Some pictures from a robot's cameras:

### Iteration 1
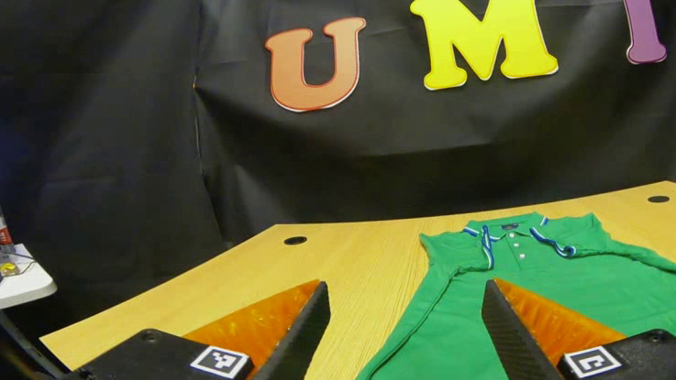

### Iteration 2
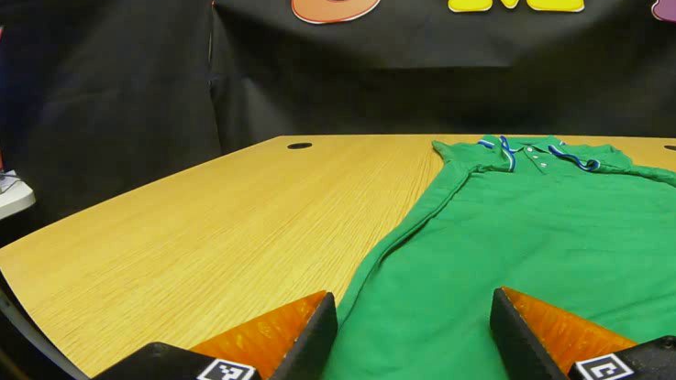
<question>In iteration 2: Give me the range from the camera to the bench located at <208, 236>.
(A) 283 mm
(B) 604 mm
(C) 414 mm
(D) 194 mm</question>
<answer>(A) 283 mm</answer>
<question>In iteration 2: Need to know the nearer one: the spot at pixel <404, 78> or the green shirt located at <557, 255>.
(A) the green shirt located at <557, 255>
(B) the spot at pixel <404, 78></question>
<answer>(A) the green shirt located at <557, 255></answer>
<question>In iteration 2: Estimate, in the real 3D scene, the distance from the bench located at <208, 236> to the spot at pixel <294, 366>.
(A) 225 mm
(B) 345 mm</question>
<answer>(A) 225 mm</answer>
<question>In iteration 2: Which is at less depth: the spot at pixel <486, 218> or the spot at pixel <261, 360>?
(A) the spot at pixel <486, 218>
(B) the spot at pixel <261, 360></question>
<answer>(B) the spot at pixel <261, 360></answer>
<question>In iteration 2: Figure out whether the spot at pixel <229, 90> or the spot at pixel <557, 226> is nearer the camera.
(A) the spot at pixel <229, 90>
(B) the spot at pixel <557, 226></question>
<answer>(B) the spot at pixel <557, 226></answer>
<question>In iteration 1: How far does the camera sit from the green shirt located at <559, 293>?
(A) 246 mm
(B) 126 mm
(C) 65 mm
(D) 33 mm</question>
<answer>(A) 246 mm</answer>
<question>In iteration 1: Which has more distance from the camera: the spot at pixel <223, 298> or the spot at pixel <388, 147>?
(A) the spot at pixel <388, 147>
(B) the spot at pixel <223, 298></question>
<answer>(A) the spot at pixel <388, 147></answer>
